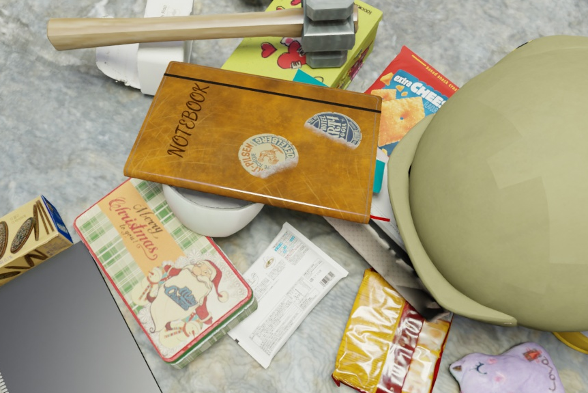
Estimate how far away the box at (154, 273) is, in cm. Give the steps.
Opposite edges: (108, 193), (218, 339)
True span ≈ 19.5 cm
Apparent span = √((218 - 108)² + (339 - 193)²) = 183 px
Focal length ≈ 630 px
Distance = focal length × true span / apparent span = 630 × 19.5 / 183 = 67.1 cm
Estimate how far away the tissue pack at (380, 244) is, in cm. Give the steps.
Opposite edges: (377, 151), (443, 319)
True span ≈ 18.5 cm
Apparent span = √((443 - 377)² + (319 - 151)²) = 180 px
Distance = focal length × true span / apparent span = 630 × 18.5 / 180 = 64.8 cm
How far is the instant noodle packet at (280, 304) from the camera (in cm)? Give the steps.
Opposite edges: (319, 248), (237, 343)
True span ≈ 13.5 cm
Apparent span = √((319 - 237)² + (343 - 248)²) = 125 px
Distance = focal length × true span / apparent span = 630 × 13.5 / 125 = 68.0 cm
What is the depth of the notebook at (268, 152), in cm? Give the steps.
Opposite edges: (144, 118), (375, 162)
True span ≈ 23.9 cm
Apparent span = √((375 - 144)² + (162 - 118)²) = 235 px
Distance = focal length × true span / apparent span = 630 × 23.9 / 235 = 64.1 cm
